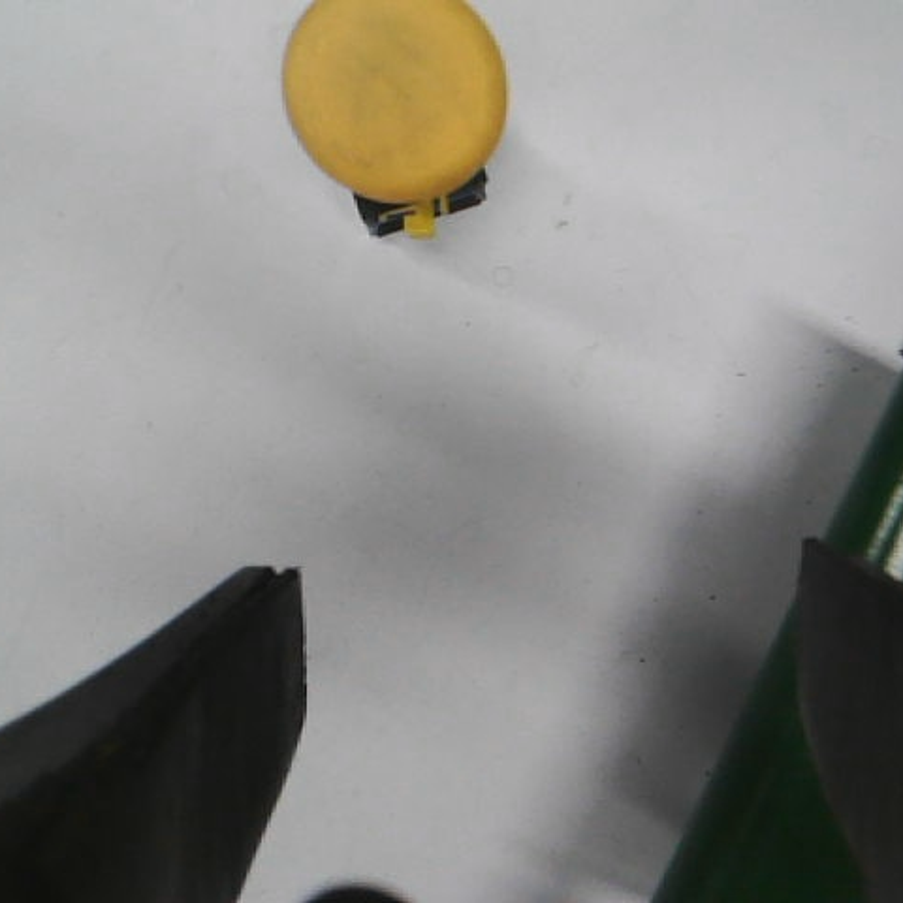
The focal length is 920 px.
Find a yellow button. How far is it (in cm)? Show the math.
Location: (394, 83)
Opposite edges: (286, 101), (505, 101)
Span in the image = 505 − 286 = 219 px
Physical span ≈ 3.7 cm
Distance = focal length × physical span / span in the image = 920 × 3.7 / 219 = 15.5 cm
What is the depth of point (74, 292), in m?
0.223
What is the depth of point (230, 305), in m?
0.228
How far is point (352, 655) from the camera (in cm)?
23.9
